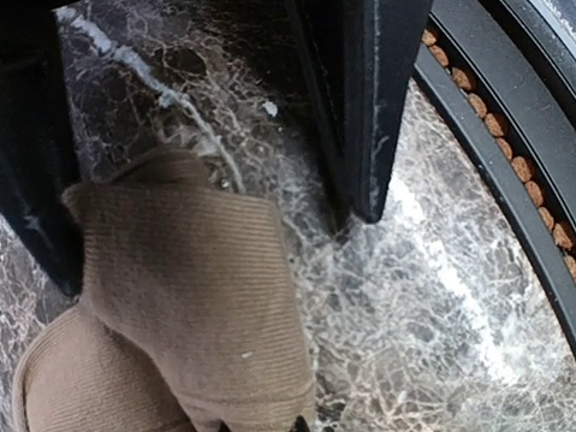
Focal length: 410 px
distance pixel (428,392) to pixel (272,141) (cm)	8
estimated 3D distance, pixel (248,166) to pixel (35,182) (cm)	6
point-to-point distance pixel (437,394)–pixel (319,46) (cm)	10
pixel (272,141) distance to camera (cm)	11
